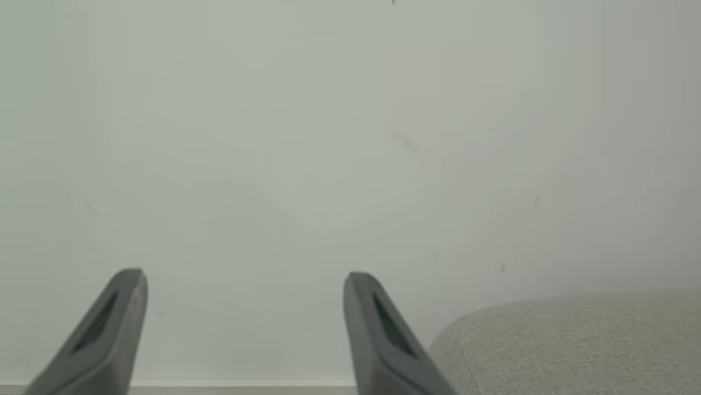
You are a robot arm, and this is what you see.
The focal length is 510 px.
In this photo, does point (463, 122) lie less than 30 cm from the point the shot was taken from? no
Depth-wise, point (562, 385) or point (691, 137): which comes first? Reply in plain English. The closer one is point (562, 385).
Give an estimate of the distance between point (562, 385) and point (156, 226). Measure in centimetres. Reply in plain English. About 52.1 cm apart.
